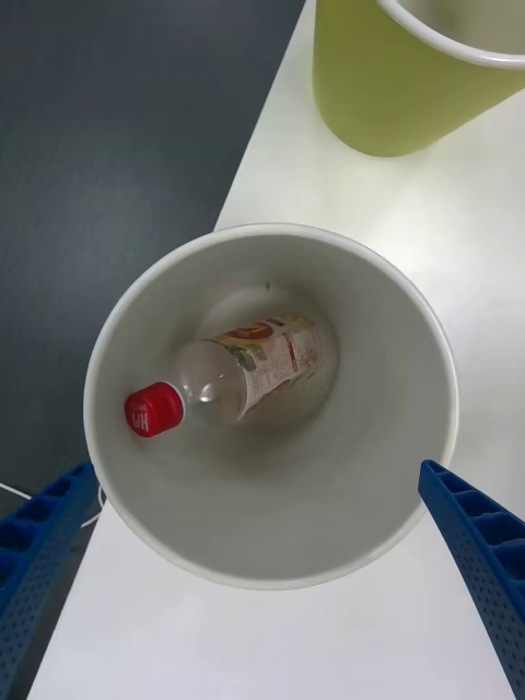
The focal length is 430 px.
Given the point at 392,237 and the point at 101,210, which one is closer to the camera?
the point at 392,237

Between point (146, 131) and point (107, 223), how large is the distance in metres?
0.259

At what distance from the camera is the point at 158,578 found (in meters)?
0.496

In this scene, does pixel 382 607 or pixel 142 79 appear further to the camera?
pixel 142 79

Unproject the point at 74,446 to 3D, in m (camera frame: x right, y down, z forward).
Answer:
(-0.549, 0.279, 1.262)

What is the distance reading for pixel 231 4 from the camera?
1.054 meters

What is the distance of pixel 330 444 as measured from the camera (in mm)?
391

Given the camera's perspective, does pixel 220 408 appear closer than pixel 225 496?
Yes

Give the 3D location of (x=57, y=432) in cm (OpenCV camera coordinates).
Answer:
(-59.8, 23.6, 125.8)

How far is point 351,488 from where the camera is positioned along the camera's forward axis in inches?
12.26

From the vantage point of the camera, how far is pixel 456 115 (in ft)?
1.017

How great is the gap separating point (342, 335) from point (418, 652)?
15.88 inches

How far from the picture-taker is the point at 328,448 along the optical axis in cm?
38.5

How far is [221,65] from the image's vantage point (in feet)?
3.546

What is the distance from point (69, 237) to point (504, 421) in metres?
1.131

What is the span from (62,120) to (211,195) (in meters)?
0.436

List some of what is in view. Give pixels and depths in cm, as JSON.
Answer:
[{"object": "plastic bottle", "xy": [257, 366], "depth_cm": 32.7}, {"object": "gray bin", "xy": [329, 514], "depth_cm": 29.9}]

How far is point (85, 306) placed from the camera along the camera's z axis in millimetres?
1203
